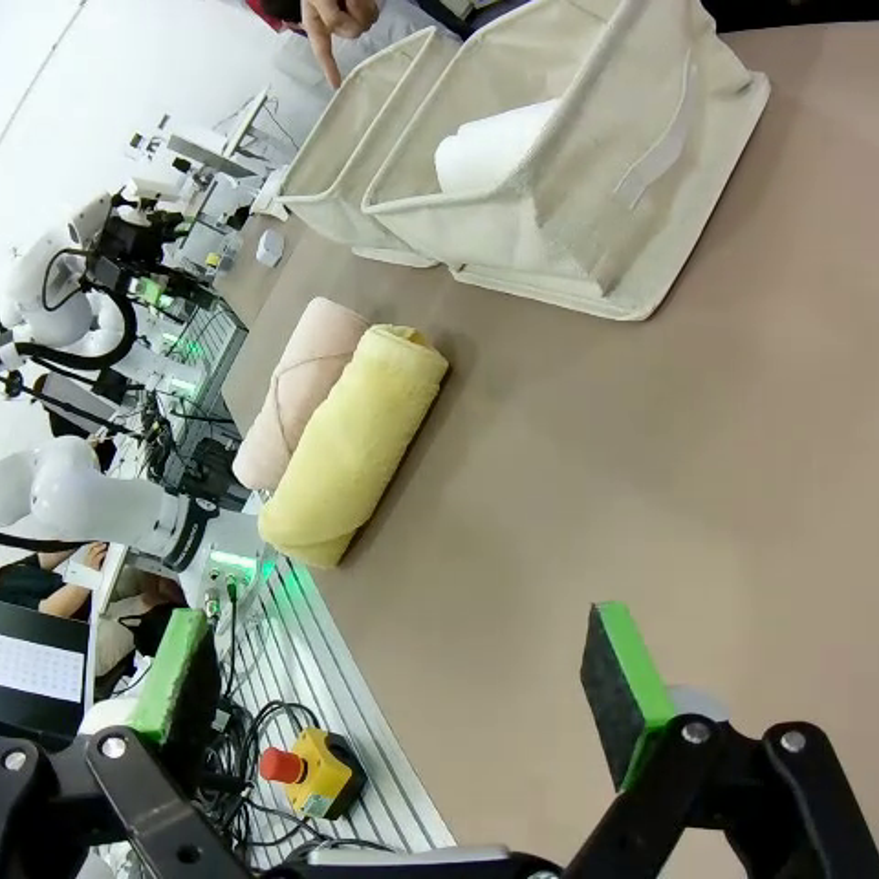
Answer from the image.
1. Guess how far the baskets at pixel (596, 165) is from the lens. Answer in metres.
0.342 metres
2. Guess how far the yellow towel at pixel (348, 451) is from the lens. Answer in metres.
0.542 metres
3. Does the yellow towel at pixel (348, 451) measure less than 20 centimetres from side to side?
Yep
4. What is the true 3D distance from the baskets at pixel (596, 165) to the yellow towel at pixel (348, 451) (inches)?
11.8 inches
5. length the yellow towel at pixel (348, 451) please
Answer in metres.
0.227 metres
